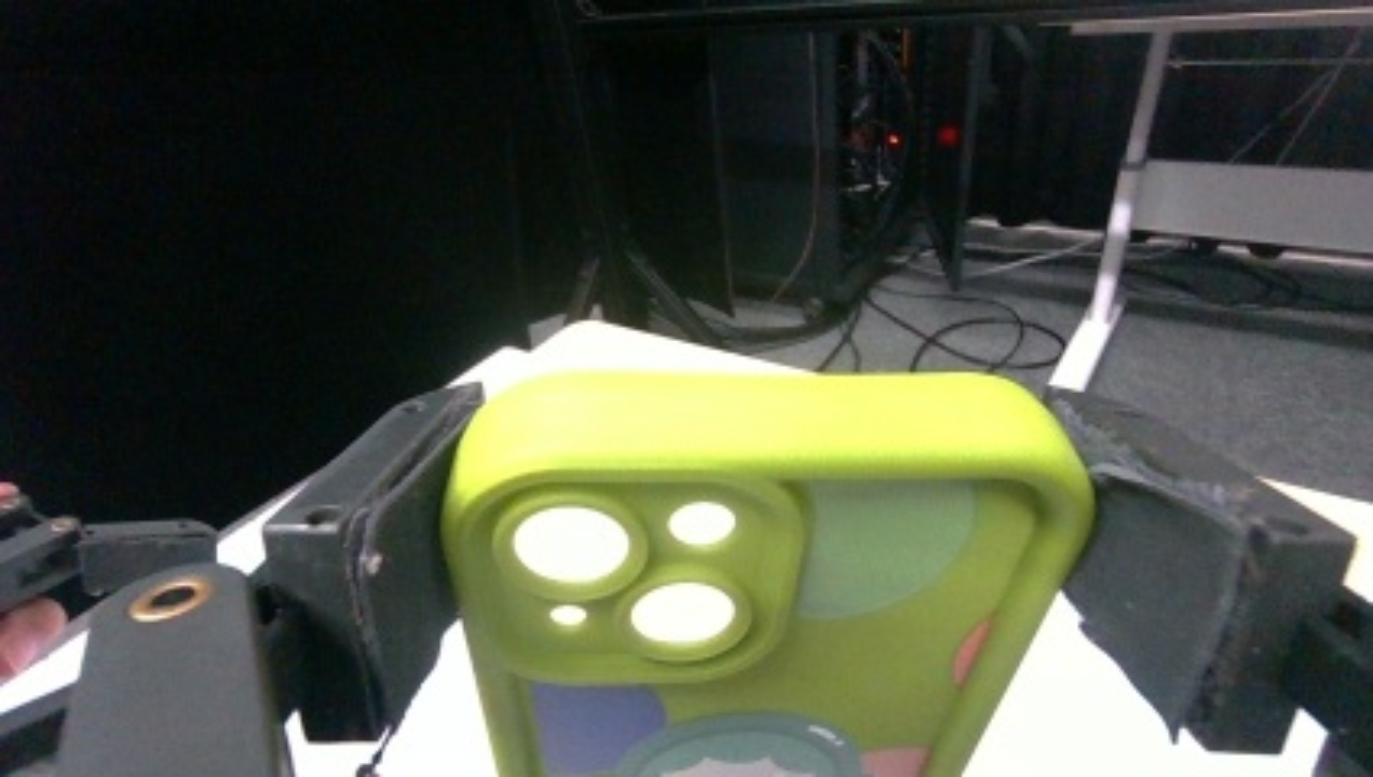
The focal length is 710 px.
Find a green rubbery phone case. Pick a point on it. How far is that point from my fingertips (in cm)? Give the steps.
Where the fingertips would meet: pixel (740, 427), depth ≈ 11.2 cm
Green rubbery phone case: pixel (759, 555), depth ≈ 7.8 cm
Ahead = object depth - fingertip depth = 7.8 - 11.2 = -3.4 cm
Right of the fingertips ≈ -0.1 cm
Down from the fingertips ≈ 1.2 cm
Straight-line distance = √(ahead² + right² + down²) = √((-3.4)² + (-0.1)² + 1.2²) = 3.6 cm
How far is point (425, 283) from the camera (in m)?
1.29
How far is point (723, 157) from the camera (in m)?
1.60
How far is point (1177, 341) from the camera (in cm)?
157.2
